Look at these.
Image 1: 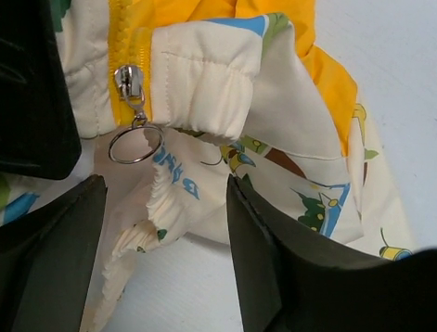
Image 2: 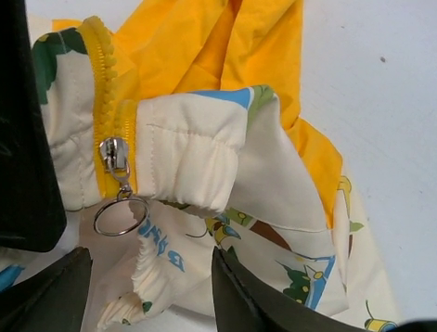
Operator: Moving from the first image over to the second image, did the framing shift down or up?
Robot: up
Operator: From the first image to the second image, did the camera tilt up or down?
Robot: up
